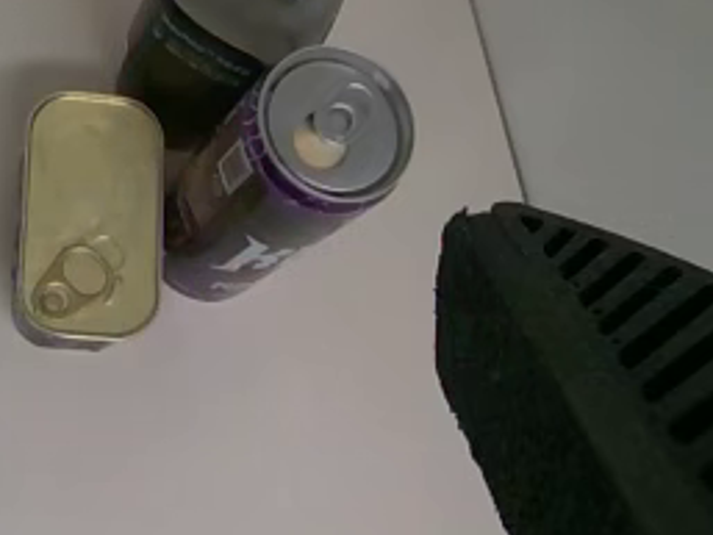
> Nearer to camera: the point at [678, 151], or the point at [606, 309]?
the point at [606, 309]
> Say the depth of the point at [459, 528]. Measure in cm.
about 50.7 cm
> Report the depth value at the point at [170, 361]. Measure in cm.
about 47.0 cm
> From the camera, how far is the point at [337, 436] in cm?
about 49.4 cm
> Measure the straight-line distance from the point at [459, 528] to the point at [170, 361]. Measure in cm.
about 14.8 cm
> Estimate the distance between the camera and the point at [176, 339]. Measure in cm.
about 47.4 cm
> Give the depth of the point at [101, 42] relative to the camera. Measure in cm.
about 49.1 cm
